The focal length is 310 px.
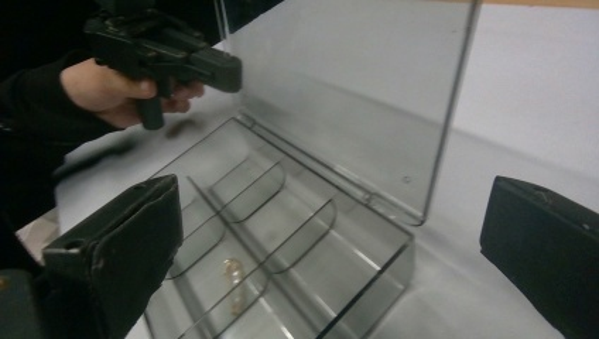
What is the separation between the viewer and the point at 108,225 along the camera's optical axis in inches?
2.38

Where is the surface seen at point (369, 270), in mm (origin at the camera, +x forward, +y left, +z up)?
(182, -42, -60)

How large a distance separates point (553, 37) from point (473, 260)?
235mm

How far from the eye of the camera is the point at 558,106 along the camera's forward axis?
8.63 inches

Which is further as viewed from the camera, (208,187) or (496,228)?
(208,187)

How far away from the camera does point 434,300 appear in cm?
16.1

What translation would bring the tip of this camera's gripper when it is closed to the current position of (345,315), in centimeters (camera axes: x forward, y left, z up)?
(1.6, -1.1, -5.5)

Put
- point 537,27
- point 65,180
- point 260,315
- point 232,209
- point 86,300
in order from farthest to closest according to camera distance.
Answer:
point 65,180, point 537,27, point 232,209, point 260,315, point 86,300

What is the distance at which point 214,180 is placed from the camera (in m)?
0.276

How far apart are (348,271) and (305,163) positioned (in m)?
0.072

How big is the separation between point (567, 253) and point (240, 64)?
0.226 meters

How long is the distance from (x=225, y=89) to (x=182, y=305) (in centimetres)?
16.2

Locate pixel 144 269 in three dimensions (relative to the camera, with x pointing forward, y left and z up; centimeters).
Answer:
(7.0, 3.5, -2.3)

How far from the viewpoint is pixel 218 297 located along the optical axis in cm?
20.1

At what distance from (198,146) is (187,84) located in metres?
0.090

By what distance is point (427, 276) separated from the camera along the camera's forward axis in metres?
0.171

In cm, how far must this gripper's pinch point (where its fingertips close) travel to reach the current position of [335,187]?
6.6

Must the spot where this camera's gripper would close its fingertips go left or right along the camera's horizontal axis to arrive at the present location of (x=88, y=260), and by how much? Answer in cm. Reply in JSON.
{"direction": "left", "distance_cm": 4.6}

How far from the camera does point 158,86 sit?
0.889ft

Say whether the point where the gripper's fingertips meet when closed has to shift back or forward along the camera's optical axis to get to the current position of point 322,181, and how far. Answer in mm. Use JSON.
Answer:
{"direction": "forward", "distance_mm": 75}

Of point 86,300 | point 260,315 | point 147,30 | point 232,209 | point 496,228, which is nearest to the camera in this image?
point 86,300

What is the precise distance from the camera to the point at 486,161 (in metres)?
0.208

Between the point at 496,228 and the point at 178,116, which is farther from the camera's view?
the point at 178,116

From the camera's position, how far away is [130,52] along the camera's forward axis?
232 mm

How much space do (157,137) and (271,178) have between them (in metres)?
0.211

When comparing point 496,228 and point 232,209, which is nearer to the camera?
point 496,228

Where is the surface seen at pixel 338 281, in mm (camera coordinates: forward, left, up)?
(184, -24, -67)
